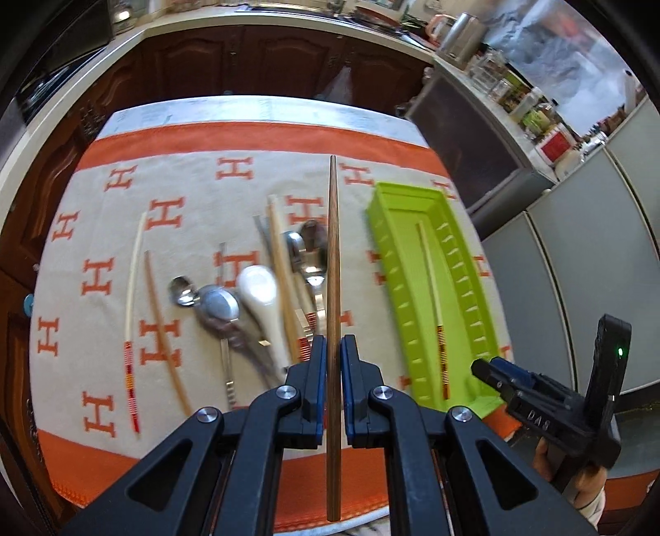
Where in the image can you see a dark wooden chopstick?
[333,256]

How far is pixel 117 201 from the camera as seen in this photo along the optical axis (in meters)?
0.233

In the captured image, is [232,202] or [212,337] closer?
[212,337]

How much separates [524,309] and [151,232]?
82.9 centimetres

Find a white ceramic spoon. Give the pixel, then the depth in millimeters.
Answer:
[260, 289], 231 millimeters

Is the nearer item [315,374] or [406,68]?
[315,374]

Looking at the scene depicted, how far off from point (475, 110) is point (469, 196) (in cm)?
30.6

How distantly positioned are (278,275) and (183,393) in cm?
14.8

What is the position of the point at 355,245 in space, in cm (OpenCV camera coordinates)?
(3.3, -4.1, 30.1)

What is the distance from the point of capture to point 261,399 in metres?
0.075

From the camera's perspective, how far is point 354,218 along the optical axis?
0.316 meters

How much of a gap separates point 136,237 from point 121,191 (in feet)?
0.293

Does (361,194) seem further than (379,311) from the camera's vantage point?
Yes

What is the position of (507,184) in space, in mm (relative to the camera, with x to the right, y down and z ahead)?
(510, -274, 554)

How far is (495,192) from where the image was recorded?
1.972 feet

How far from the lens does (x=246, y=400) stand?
0.205 m

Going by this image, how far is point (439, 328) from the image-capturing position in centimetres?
28.8

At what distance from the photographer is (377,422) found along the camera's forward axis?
0.070m

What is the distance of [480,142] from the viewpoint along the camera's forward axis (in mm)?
613
